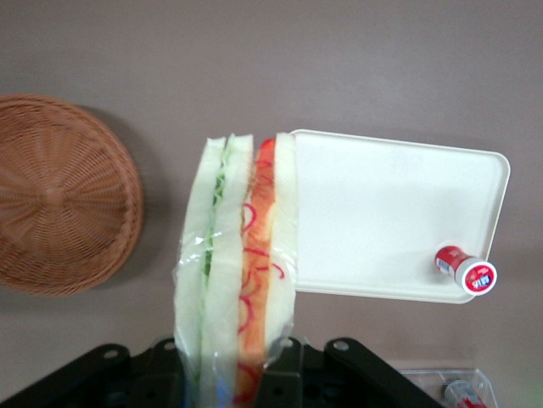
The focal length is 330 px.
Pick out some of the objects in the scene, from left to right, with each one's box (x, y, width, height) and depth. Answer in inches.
1. brown wicker basket: [0, 94, 143, 202]; 20.1 in
2. white rectangular tray: [292, 130, 218, 173]; 21.6 in
3. clear plastic container: [400, 369, 98, 39]; 24.3 in
4. small red white bottle: [435, 246, 62, 50]; 19.4 in

